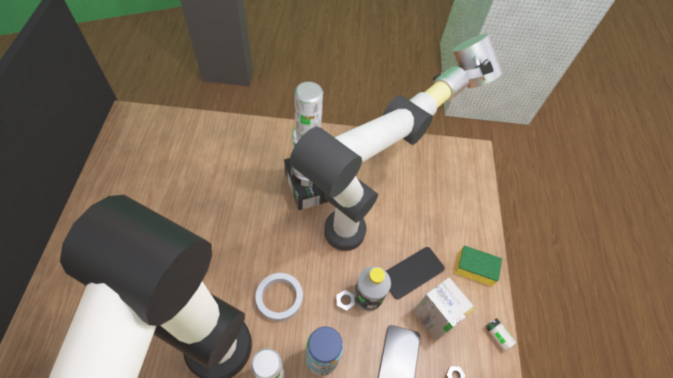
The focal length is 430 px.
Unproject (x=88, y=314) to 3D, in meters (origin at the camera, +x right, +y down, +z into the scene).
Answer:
(-0.242, 0.122, 0.420)

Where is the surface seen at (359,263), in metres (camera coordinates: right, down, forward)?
(0.054, 0.176, 1.017)

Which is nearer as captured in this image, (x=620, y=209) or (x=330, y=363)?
(x=330, y=363)

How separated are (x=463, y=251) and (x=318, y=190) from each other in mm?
371

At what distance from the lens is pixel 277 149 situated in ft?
3.840

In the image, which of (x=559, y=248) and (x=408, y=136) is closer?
(x=408, y=136)

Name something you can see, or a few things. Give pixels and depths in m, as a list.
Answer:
- box [443,308]: 0.846 m
- jar [324,350]: 0.765 m
- phone [414,272]: 1.005 m
- can [267,364]: 0.765 m

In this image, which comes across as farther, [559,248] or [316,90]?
[559,248]

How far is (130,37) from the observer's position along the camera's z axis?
2.299 meters

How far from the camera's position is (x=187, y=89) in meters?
2.138

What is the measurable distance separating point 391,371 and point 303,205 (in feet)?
1.398

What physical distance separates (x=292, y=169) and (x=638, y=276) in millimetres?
1592

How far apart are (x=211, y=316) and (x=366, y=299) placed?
1.159ft

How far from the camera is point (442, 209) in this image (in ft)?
3.632

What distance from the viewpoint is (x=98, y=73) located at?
3.684 ft

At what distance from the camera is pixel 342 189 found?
678 millimetres

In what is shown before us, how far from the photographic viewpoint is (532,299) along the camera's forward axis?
169.5 cm

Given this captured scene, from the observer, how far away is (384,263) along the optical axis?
102.1cm
